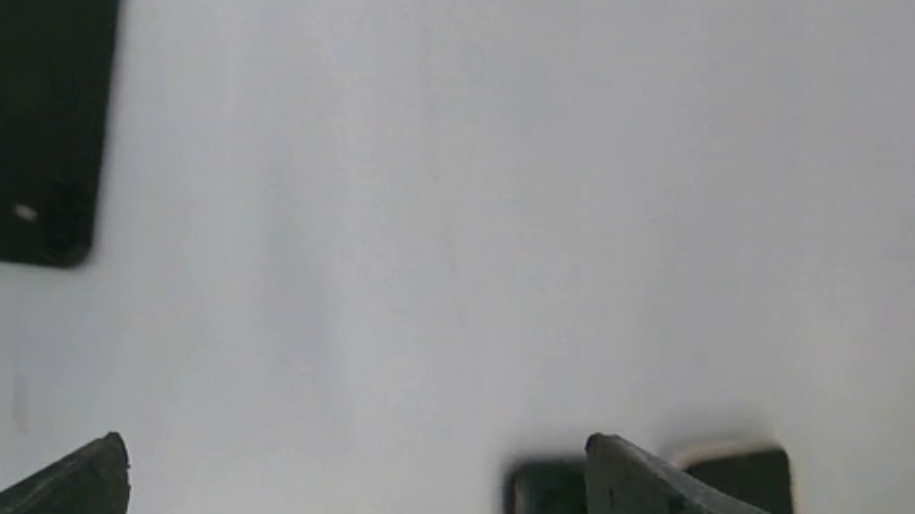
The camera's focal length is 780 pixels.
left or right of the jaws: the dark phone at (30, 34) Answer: left
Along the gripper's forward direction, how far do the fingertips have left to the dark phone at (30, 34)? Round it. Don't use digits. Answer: twenty-four centimetres
